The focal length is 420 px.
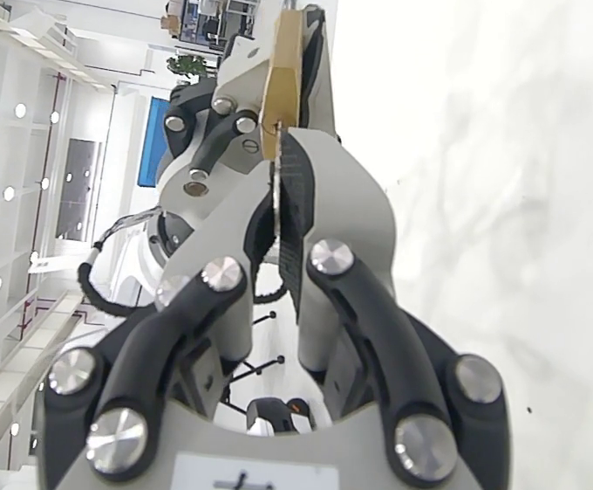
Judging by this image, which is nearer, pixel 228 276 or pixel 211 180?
pixel 228 276

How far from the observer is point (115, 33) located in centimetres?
464.3

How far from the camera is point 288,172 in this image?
4.44 inches

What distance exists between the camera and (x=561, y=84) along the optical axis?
0.213 m

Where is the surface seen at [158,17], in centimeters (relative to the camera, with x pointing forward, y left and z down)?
(470.9, 171.6, -287.0)

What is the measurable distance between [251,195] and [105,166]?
21.611 feet

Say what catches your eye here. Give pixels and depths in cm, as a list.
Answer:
- thin metal key (276, 194): 11.3 cm
- padlock (281, 90): 12.8 cm

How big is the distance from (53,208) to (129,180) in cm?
118.5

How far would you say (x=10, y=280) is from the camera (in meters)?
5.454

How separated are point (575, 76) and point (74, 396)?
248mm

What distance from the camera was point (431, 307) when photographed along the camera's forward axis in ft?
1.094

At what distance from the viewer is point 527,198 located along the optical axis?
0.792ft

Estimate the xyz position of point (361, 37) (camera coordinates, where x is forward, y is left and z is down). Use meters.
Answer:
(0.465, -0.082, -0.245)

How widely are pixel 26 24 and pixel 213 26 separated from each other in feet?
7.761

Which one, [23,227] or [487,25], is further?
[23,227]

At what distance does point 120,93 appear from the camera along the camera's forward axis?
5.837 metres

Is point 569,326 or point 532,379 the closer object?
point 569,326

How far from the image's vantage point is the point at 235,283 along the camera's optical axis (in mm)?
86
